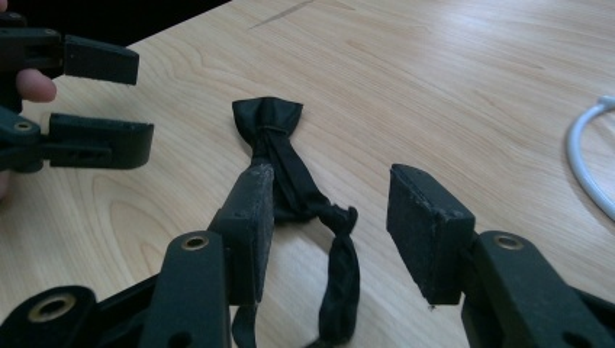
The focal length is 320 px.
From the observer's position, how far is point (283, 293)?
0.14 meters

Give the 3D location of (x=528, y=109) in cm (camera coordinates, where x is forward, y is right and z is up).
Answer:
(20.6, 14.6, 4.2)

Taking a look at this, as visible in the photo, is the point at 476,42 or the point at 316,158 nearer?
the point at 316,158

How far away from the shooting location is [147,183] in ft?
0.63

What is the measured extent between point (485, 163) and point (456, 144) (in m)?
0.02

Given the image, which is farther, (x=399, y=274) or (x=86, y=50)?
(x=86, y=50)

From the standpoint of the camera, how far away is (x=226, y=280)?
61 millimetres

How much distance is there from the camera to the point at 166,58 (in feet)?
0.93

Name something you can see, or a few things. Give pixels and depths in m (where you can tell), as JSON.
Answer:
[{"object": "black bow tie", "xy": [267, 121]}, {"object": "counter", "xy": [448, 80], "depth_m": 0.232}]

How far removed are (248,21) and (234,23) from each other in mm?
15

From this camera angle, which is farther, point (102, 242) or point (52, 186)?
point (52, 186)

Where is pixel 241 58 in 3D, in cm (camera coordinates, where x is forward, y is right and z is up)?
(27.5, -5.7, 10.0)

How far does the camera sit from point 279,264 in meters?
0.15

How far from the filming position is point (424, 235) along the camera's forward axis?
0.256 ft

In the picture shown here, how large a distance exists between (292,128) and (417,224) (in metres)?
0.14

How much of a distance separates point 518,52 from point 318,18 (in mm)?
179

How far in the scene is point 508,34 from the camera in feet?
0.88

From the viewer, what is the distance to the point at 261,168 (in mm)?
100
